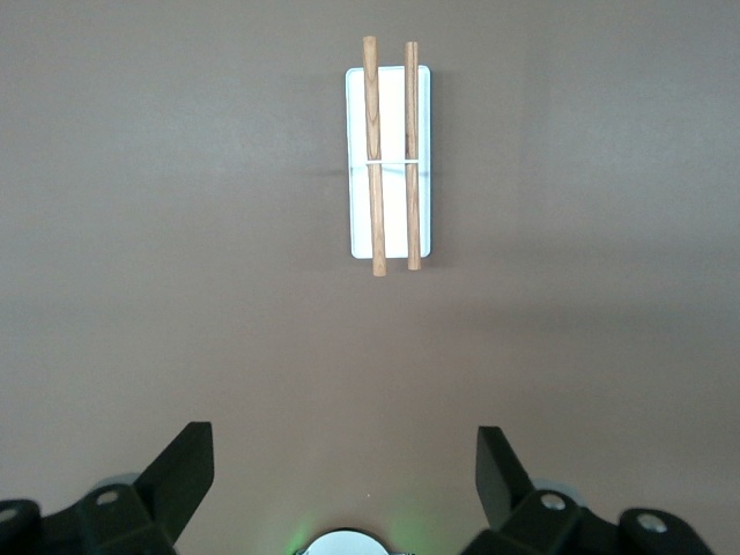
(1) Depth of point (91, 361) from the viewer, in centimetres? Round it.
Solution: 65 cm
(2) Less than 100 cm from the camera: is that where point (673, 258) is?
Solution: yes
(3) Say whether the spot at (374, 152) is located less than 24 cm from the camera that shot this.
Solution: no
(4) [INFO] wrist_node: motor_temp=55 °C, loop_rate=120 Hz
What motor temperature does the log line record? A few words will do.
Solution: 55 °C
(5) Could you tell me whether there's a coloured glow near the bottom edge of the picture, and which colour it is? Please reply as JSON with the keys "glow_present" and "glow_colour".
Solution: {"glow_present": true, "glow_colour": "green"}
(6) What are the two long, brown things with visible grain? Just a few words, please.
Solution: Wooden sticks
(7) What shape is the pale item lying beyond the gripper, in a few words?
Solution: Rectangle with rounded corners
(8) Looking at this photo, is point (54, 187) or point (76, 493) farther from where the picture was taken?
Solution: point (76, 493)
